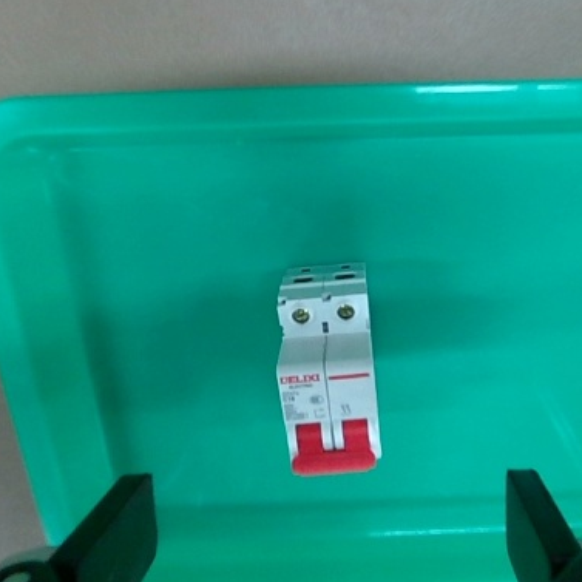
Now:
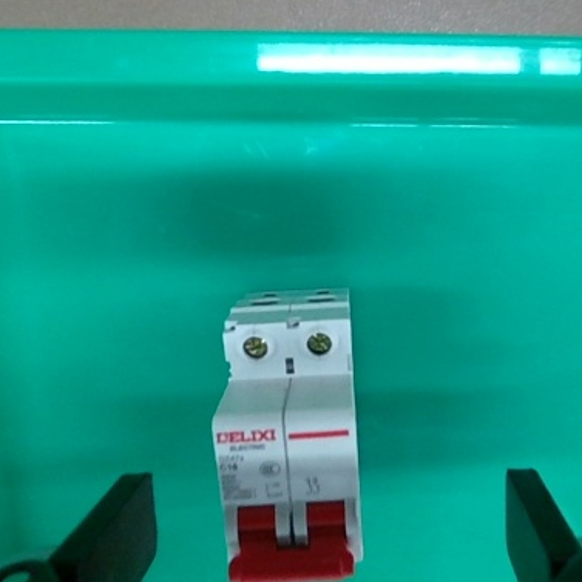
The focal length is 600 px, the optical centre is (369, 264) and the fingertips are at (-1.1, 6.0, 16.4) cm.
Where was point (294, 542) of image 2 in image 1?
[334, 447]
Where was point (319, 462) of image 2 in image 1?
[349, 394]
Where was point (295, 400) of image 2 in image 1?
[331, 352]
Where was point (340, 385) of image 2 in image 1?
[361, 340]
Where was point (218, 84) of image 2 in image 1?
[261, 126]
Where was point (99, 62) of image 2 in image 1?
[172, 115]
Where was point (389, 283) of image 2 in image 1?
[395, 257]
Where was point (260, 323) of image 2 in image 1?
[303, 298]
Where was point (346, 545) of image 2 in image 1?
[370, 448]
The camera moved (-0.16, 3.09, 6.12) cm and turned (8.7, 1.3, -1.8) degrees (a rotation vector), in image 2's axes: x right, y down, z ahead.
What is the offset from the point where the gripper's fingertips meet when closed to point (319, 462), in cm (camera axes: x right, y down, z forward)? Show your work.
Same point in image 1: (349, 394)
Lens distortion: small, but there's too little parallax to triangulate reliably
Depth by eye ≈ 15.2 cm
Right of the camera = (x - centre x) * depth / focal length = (319 - 369) * 15.2 / 600 = -1.3 cm
Down from the camera = (y - centre y) * depth / focal length = (462 - 264) * 15.2 / 600 = 5.0 cm
From the fingertips = (right, down, depth) - fingertips = (-1.3, 5.0, 15.2) - (-1.1, 6.0, 16.4) = (-0.2, -1.0, -1.2) cm
Would the fingertips close on that exact spot? maybe
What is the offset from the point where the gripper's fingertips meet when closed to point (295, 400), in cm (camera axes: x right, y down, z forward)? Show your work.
Same point in image 1: (331, 352)
Lens distortion: small
Corrected for the turn = (331, 352) rotated by (-8.7, -1.3, 1.8) degrees = (311, 447)
Shift in y = 447 - 400 = 47 px
Pixels from centre = 447 - 264 = 183 px
Depth = (focal length * move down - pixels from centre * move ahead) / shift = (600 * 3.09 - 183 * 6.12) / 47 = (1854 - 1119.96) / 47 = 734.04 / 47 = 15.6 cm
Right of the camera = (x - centre x) * depth / focal length = (295 - 369) * 15.6 / 600 = -1.9 cm
Down from the camera = (y - centre y) * depth / focal length = (400 - 264) * 15.6 / 600 = 3.5 cm
From the fingertips = (right, down, depth) - fingertips = (-1.9, 3.5, 15.6) - (-1.1, 6.0, 16.4) = (-0.8, -2.5, -0.8) cm
Would the fingertips close on that exact spot? no
